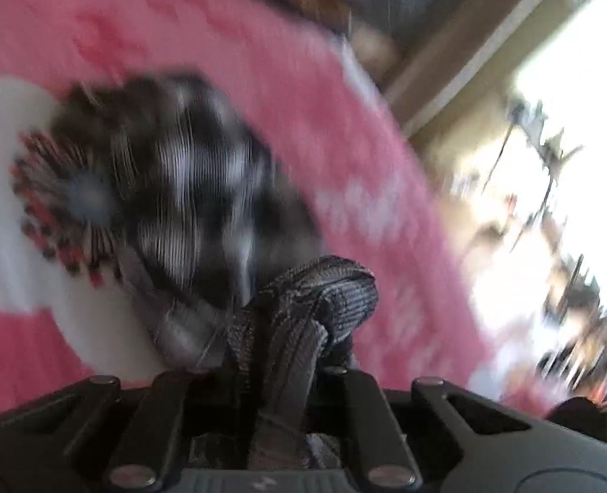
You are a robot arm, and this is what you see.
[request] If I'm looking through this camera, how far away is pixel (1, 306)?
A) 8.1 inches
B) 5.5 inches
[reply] A) 8.1 inches
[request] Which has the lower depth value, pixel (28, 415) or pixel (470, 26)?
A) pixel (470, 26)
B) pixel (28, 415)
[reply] B) pixel (28, 415)
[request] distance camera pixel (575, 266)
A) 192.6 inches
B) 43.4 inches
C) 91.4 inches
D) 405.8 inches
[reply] C) 91.4 inches
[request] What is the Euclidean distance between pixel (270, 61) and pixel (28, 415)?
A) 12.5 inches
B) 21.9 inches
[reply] B) 21.9 inches
